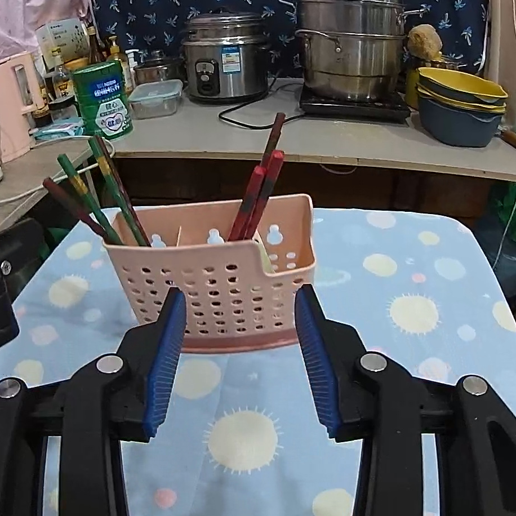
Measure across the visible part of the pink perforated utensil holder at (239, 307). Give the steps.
True size ≈ 17.8 cm
Opposite edges: (121, 285), (313, 269)
Apparent size = √((313 - 121)² + (285 - 269)²) = 193 px
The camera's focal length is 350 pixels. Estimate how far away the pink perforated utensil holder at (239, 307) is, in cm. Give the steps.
Distance = focal length × true size / apparent size = 350 × 17.8 / 193 = 32.3 cm
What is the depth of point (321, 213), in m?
0.56
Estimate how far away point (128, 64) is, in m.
1.09
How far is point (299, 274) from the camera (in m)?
0.30
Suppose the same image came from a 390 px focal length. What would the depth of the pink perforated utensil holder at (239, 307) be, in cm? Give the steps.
Distance = focal length × true size / apparent size = 390 × 17.8 / 193 = 36.0 cm
